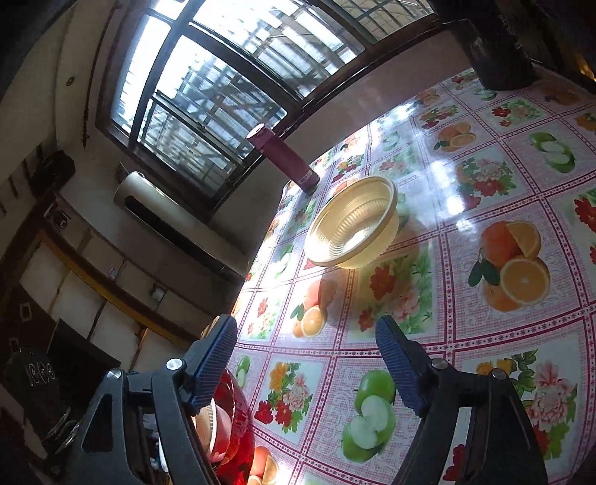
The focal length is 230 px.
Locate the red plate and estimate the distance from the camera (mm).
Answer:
(235, 429), 198 mm

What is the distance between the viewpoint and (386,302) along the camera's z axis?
0.217 m

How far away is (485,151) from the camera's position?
202 mm

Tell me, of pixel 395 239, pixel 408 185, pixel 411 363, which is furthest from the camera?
pixel 408 185

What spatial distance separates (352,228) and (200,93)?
1.628 meters

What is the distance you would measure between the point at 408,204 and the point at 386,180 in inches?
1.83

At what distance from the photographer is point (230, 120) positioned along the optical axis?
4.454 ft

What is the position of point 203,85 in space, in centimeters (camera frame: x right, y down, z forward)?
(-69.2, -118.7, 114.3)

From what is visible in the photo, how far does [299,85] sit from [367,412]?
149.6cm

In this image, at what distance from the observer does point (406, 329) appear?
0.181 metres

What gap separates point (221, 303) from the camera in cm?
204.7

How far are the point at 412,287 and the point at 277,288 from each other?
0.838 ft

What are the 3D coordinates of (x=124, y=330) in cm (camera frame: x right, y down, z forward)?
(-153.7, 62.7, 145.2)

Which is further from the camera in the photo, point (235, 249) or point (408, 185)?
point (235, 249)

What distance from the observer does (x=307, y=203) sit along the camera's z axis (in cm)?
54.3

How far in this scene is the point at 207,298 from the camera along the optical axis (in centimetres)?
197.3

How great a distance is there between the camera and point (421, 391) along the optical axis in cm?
6.1

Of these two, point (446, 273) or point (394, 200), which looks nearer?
point (446, 273)

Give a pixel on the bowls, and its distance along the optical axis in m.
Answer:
(354, 224), 0.335 m
